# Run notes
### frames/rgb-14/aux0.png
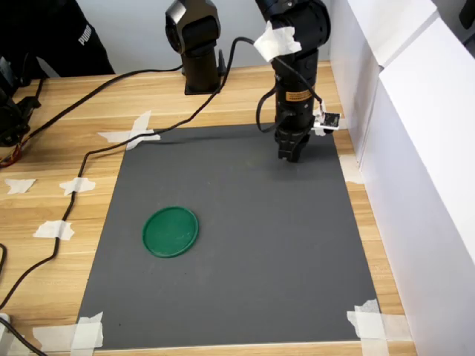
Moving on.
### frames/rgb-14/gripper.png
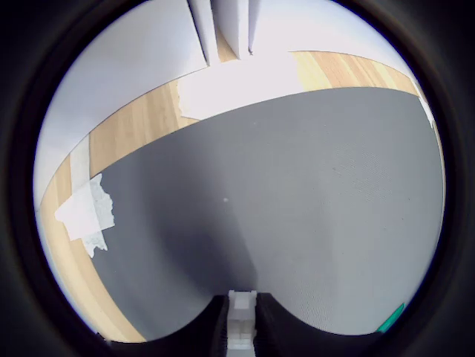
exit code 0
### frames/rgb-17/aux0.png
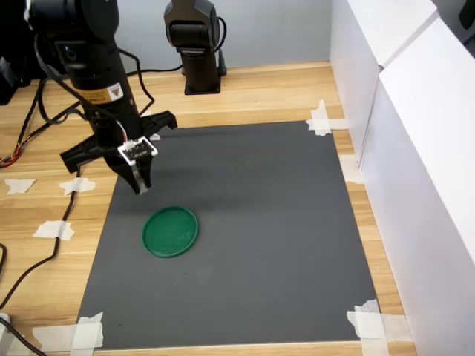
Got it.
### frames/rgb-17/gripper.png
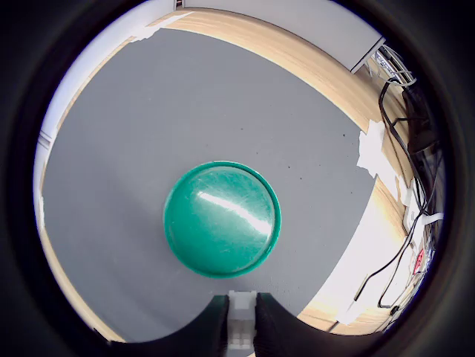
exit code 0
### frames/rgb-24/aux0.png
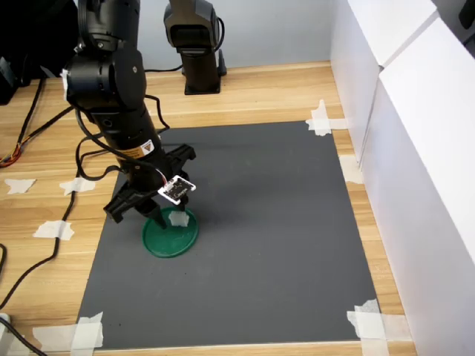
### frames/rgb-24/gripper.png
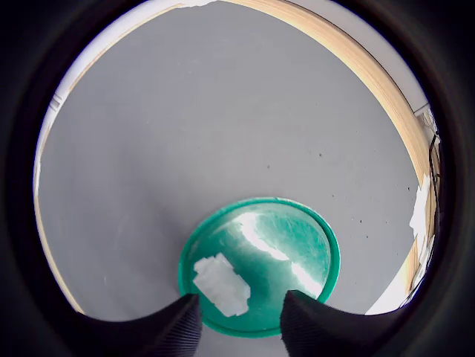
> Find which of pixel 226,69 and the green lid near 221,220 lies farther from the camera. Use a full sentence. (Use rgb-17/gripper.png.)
In terms of distance to the camera, between pixel 226,69 and the green lid near 221,220 the larger belongs to pixel 226,69.
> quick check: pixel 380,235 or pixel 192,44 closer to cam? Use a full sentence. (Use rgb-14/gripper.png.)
Pixel 380,235 and pixel 192,44 differ in depth, and the closer of them is pixel 192,44.
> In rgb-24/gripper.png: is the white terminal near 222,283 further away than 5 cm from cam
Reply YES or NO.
YES
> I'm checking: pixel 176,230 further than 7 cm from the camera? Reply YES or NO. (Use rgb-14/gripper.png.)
YES
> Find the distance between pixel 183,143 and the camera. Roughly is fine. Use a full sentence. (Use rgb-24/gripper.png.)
Pixel 183,143 is at a depth of 11 cm.
